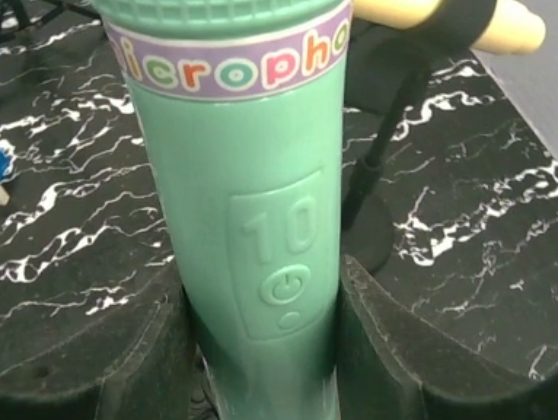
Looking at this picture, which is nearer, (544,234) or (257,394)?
(257,394)

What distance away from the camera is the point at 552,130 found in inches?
25.36

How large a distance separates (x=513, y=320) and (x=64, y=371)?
0.560m

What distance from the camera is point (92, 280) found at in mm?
545

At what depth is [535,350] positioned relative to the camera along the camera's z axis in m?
0.553

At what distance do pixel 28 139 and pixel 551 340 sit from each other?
0.571 m

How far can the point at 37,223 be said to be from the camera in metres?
0.564

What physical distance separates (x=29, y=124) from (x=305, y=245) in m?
0.589

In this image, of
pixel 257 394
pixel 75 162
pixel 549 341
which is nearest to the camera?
pixel 257 394

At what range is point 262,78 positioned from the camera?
0.076 meters

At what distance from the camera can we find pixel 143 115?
87 millimetres

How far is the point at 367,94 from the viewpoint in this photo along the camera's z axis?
0.318 meters

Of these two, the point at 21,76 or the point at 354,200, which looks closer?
the point at 354,200

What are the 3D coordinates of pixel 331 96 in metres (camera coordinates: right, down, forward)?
(0.008, -0.017, 0.086)

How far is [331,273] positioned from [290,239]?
19 mm

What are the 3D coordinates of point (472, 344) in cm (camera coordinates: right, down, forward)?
(18.5, 12.9, 55.0)

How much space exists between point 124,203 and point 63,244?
7.1 centimetres

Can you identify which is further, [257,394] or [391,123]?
[391,123]

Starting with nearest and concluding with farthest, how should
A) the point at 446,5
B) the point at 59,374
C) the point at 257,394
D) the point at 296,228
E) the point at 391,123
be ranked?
the point at 59,374 < the point at 296,228 < the point at 257,394 < the point at 446,5 < the point at 391,123

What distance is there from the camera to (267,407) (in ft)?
0.424

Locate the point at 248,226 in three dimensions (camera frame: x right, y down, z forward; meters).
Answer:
(-0.005, 0.003, 0.093)

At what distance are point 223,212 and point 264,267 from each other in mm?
14

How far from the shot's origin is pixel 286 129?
0.083m
